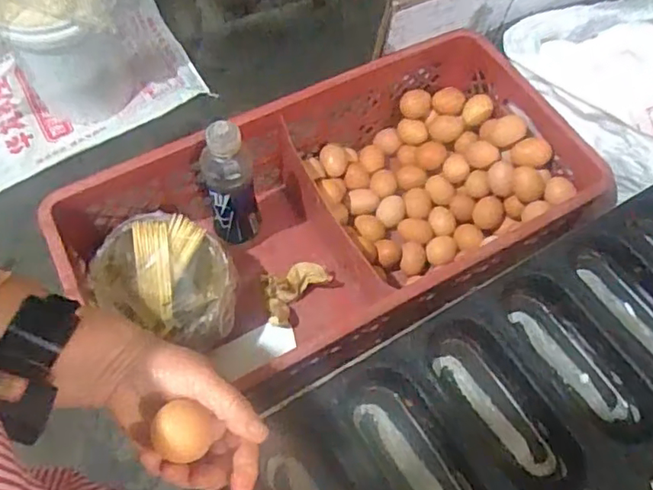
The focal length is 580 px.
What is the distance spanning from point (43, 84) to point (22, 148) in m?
0.209

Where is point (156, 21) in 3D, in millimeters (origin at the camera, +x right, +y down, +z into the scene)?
(-514, -675, 1741)

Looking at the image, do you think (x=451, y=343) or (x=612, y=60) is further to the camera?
(x=612, y=60)

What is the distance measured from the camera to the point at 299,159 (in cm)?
81.8

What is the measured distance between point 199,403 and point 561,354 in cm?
39.2

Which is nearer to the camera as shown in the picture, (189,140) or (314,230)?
(189,140)

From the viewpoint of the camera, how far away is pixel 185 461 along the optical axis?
372mm

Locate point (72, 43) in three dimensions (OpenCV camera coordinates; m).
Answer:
(-0.610, -0.486, 1.384)

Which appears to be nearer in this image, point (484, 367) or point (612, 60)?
point (484, 367)

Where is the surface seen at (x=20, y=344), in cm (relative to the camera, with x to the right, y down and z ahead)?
(-19.6, 6.4, 36.8)

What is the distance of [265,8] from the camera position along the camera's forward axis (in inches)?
75.40

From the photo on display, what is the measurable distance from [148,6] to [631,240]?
154.6 cm

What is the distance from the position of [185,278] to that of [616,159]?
1.924 feet

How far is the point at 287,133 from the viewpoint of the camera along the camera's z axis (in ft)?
2.601

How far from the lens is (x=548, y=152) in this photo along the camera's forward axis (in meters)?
0.797

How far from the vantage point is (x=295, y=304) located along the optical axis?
2.698 feet

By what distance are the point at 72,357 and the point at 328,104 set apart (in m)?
0.550

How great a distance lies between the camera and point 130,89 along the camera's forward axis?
170.9 cm

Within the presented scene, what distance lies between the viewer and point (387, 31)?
0.806 m

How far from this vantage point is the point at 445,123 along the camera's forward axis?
89.5cm

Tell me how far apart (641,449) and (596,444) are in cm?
4.2

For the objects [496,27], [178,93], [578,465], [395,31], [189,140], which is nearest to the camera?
[578,465]

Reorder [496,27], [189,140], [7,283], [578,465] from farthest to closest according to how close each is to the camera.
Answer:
[496,27]
[189,140]
[578,465]
[7,283]
